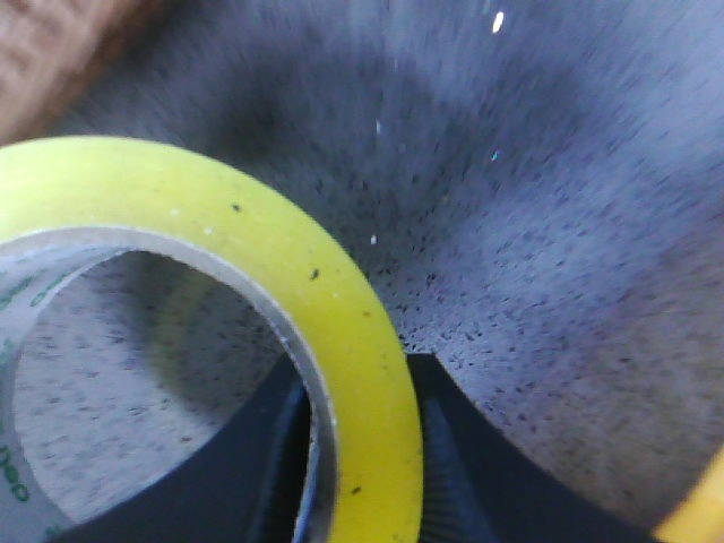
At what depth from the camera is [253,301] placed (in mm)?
90

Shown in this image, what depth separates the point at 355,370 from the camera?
0.090 metres

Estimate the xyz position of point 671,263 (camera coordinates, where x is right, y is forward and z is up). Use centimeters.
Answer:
(11.3, 20.3, -0.2)

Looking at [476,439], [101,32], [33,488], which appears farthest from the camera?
[101,32]

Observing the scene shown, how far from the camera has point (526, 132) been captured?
0.677 ft

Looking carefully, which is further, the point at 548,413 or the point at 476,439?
the point at 548,413

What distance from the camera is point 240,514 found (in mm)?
65

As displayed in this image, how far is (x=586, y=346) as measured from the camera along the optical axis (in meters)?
0.201

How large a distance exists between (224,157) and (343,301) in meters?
0.128

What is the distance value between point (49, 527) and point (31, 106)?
0.418ft

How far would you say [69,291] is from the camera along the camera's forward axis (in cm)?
17.7

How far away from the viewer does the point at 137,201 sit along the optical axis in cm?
8.5

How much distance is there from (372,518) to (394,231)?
12.6 centimetres

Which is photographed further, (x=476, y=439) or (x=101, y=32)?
(x=101, y=32)

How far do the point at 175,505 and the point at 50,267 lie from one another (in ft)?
0.201

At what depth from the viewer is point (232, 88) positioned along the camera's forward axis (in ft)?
0.662

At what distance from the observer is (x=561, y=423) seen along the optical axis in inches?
7.82

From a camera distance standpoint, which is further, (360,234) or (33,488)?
(360,234)

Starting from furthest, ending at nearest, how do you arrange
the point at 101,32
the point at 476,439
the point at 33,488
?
the point at 101,32 > the point at 33,488 > the point at 476,439

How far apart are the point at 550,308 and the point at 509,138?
64 millimetres

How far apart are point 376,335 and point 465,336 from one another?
4.60 inches

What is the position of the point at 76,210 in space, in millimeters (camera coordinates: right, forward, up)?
(-42, 84, 7)

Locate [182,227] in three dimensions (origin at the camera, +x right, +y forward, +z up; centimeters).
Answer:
(-2.7, 8.5, 0.5)
